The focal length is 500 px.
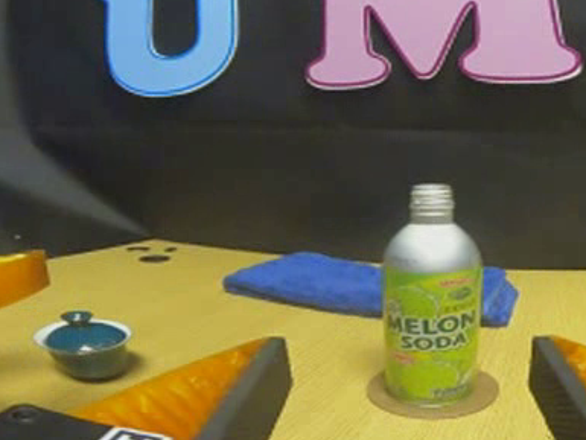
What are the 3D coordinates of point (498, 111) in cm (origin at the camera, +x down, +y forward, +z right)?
(-16.1, 57.3, 26.7)

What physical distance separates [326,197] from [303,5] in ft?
1.073

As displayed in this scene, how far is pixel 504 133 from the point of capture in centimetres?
57.9

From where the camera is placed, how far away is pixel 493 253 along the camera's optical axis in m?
0.645

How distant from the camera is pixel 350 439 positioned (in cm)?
29.3

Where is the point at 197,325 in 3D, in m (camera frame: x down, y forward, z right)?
(0.131, 0.515, -0.110)

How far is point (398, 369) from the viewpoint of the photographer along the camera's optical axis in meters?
0.327

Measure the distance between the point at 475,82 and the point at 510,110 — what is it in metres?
0.063

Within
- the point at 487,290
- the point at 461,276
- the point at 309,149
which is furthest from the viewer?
the point at 309,149

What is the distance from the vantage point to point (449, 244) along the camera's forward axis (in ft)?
0.940

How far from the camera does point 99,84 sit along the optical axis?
818mm

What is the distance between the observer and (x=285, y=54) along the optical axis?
0.673 m

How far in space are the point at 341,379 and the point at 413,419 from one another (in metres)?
0.084

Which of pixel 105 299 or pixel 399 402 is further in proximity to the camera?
pixel 105 299

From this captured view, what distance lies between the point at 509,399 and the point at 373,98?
0.482 metres

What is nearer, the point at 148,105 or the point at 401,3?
the point at 401,3

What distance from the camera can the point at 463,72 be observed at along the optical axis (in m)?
0.576
